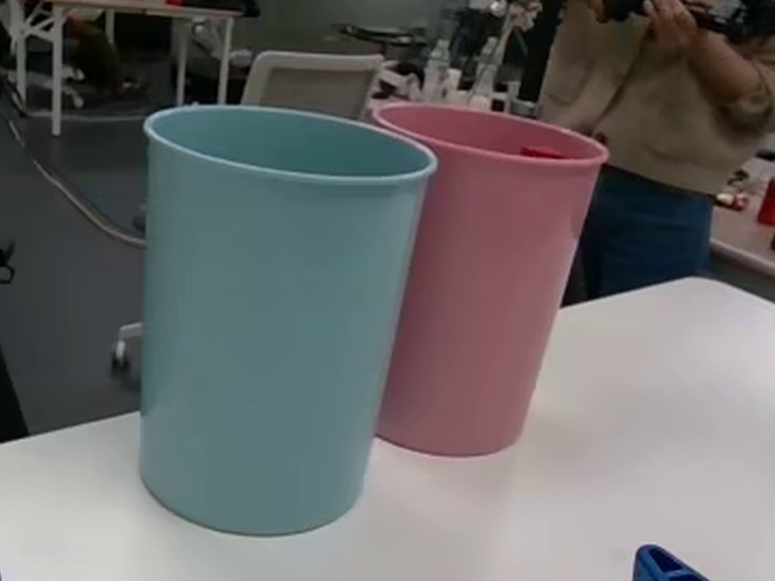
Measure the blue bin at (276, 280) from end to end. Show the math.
True span: about 25.0 cm
Opposite edges: (284, 532), (290, 111)
Apparent span = sqrt((290 - 284)^2 + (532 - 111)^2) = 421 px
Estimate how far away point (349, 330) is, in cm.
42.4
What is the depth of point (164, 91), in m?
5.021
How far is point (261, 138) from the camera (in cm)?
51.2
